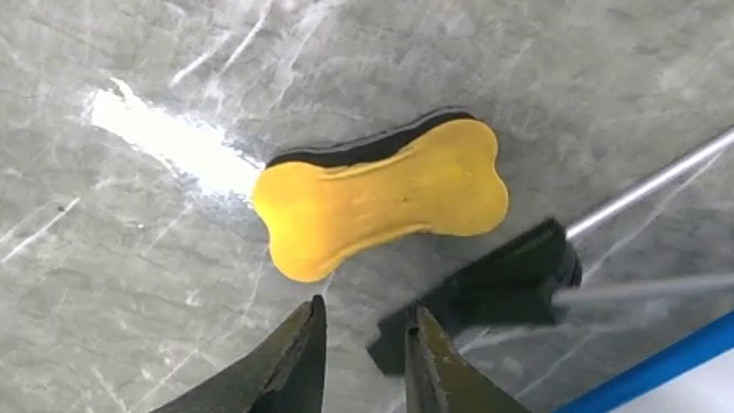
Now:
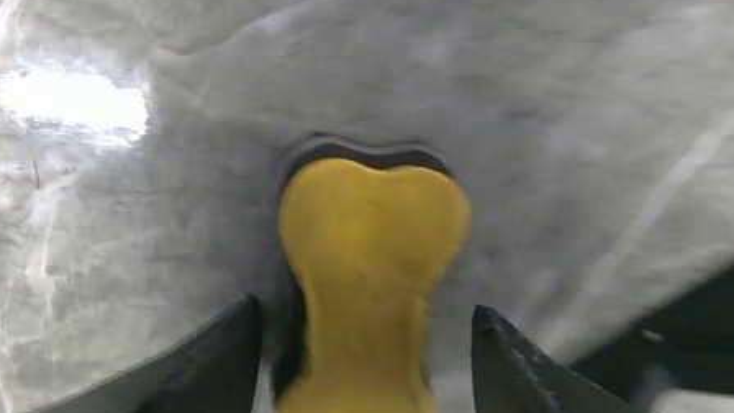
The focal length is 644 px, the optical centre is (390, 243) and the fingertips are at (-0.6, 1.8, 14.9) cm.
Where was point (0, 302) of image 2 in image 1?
[250, 81]
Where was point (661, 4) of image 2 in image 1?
out of view
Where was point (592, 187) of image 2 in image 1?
[680, 120]
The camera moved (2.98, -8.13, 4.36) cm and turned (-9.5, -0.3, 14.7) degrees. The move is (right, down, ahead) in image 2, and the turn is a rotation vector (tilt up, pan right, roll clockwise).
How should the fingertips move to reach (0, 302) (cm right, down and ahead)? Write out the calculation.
In image 1: (250, 81)
Lens distortion: small
With the camera's turn undone = (250, 81) rotated by (9.5, 0.3, -14.7) degrees = (194, 7)
Disparity in y = 7 - 302 = -295 px
Pixels from centre = 7 - 243 = -236 px
Depth = (focal length * move down - pixels from centre * move ahead) / disparity = (644 * (-8.13) - (-236) * 4.36) / (-295) = (-5235.72 - (-1028.96)) / (-295) = -4206.76 / (-295) = 14.3 cm
Right of the camera = (x - centre x) * depth / focal length = (0 - 390) * 14.3 / 644 = -8.7 cm
Down from the camera = (y - centre y) * depth / focal length = (302 - 243) * 14.3 / 644 = 1.3 cm
From the fingertips = (right, down, depth) - fingertips = (-8.7, 1.3, 14.3) - (-0.6, 1.8, 14.9) = (-8.1, -0.5, -0.6) cm
Would closing now pinch that exact spot? no
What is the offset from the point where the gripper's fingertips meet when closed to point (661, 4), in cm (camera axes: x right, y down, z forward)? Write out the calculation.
In image 1: out of view, so can't triangulate
Depth by eye ≈ 13.2 cm
Right of the camera = (x - centre x) * depth / focal length = (661 - 390) * 13.2 / 644 = 5.6 cm
Down from the camera = (y - centre y) * depth / focal length = (4 - 243) * 13.2 / 644 = -4.9 cm
From the fingertips = (right, down, depth) - fingertips = (5.6, -4.9, 13.2) - (-0.6, 1.8, 14.9) = (6.2, -6.7, -1.7) cm
Would closing now pinch that exact spot? no
